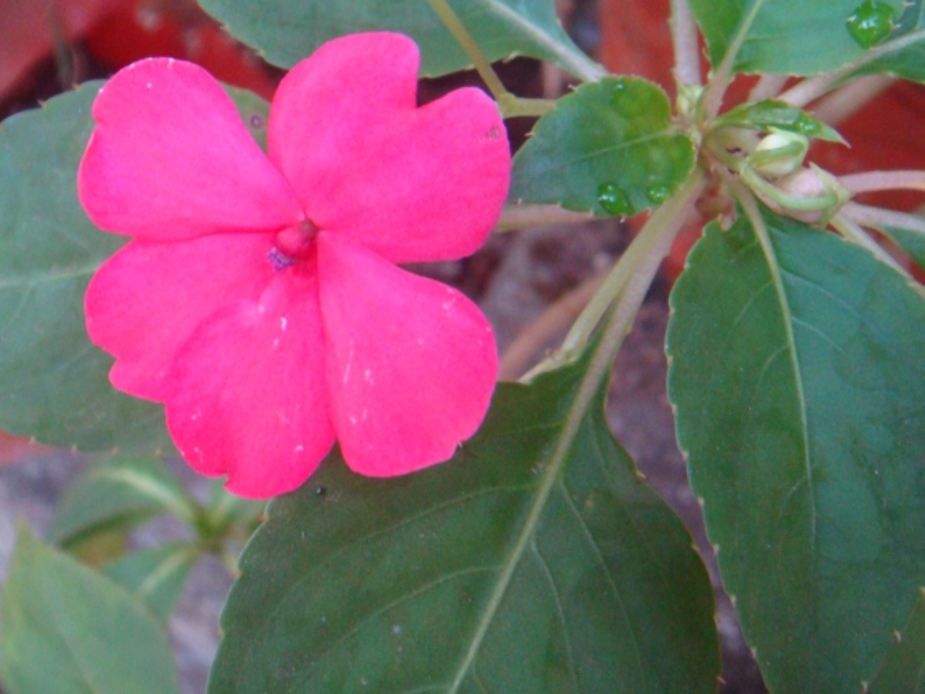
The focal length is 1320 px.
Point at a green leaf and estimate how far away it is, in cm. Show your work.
Location: (477, 571)
Edges: (230, 601), (694, 551)
Size in pixels = sqrt((694 - 230)^2 + (601 - 551)^2) = 467 px
Real size ≈ 4.9 cm
Distance from the camera = focal length * real size / size in pixels = 1320 * 4.9 / 467 = 13.9 cm
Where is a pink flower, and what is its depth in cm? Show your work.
Location: (296, 263)
Edges: (188, 63), (368, 474)
Size in pixels = sqrt((368 - 188)^2 + (474 - 63)^2) = 449 px
Real size ≈ 3.9 cm
Distance from the camera = focal length * real size / size in pixels = 1320 * 3.9 / 449 = 11.5 cm
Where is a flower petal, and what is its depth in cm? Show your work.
Location: (400, 360)
Edges: (352, 240), (436, 462)
Size in pixels = sqrt((436 - 352)^2 + (462 - 240)^2) = 237 px
Real size ≈ 2.0 cm
Distance from the camera = focal length * real size / size in pixels = 1320 * 2.0 / 237 = 11.1 cm
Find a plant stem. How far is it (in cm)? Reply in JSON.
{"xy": [469, 41], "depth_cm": 12.6}
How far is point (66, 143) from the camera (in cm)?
15.5
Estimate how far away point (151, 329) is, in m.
0.12
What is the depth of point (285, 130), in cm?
11.7
